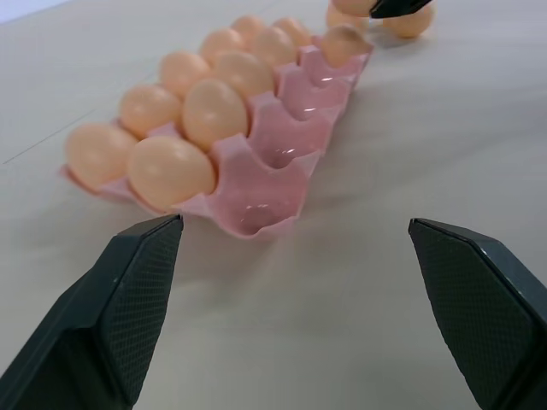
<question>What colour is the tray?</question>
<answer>The tray is pink.</answer>
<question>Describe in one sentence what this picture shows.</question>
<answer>A pink tray partly filled with light brown eggs sits on a pale surface, with dark gripper fingers in the foreground and a few more eggs near the top edge.</answer>
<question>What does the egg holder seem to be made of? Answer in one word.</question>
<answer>Plastic</answer>
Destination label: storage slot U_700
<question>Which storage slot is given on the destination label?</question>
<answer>Slot U_700</answer>
<question>What distance is pixel column 540, row 293 from the camera at? Answer in centimetres.</question>
<answer>6.0 cm</answer>
<question>whats closer to the camera pixel column 134, row 198 or the carton located at column 282, row 157</question>
<answer>pixel column 134, row 198</answer>
<question>Am I right that pixel column 411, row 224 is closer to the camera than pixel column 210, row 135, or not? (Y/N)</question>
<answer>Y</answer>
